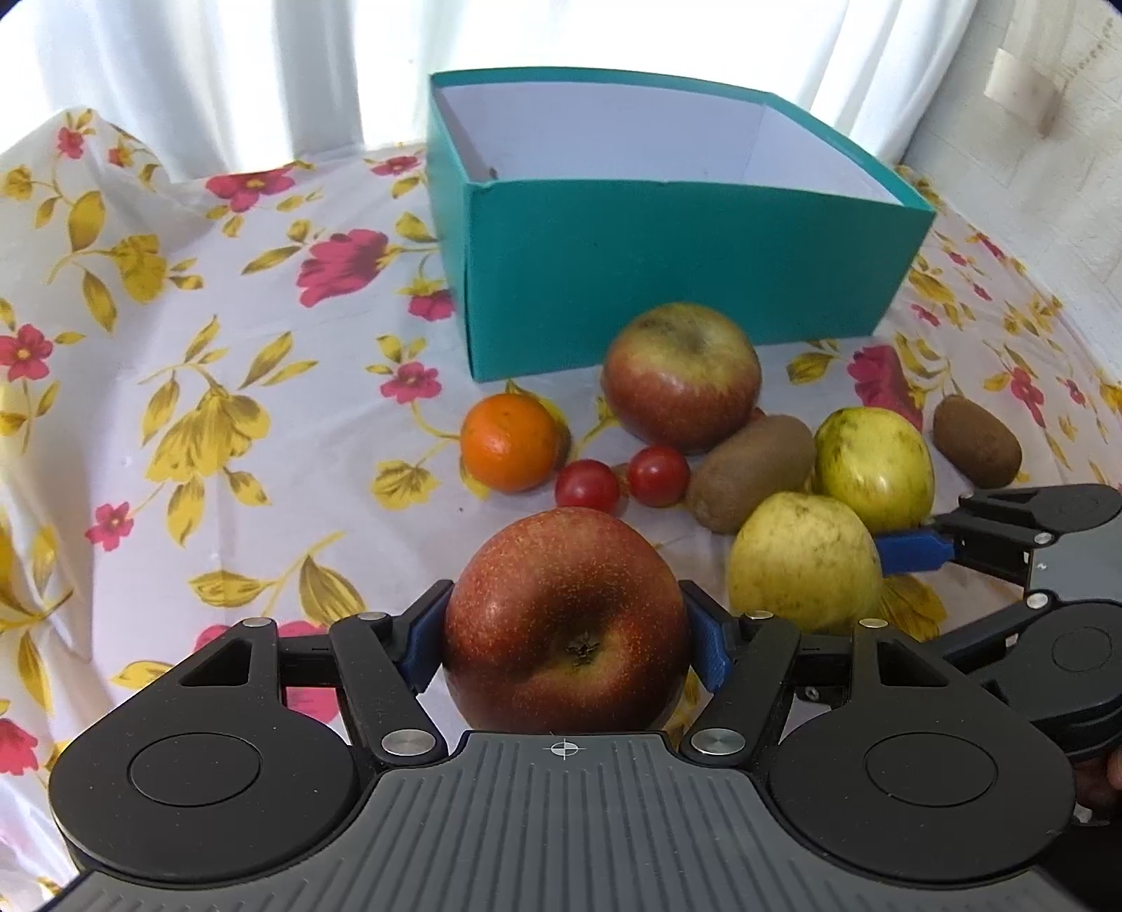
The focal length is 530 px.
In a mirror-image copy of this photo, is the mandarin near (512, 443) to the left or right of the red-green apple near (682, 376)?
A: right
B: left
A
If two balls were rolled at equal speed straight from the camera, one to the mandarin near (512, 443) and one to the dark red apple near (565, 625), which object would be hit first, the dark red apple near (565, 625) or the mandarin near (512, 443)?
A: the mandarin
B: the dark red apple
B
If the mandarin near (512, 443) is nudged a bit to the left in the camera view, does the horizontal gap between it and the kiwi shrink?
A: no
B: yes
A
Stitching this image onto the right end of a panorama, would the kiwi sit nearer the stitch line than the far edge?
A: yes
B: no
B
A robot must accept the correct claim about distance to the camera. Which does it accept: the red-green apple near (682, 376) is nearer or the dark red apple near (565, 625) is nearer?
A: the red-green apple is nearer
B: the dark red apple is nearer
B
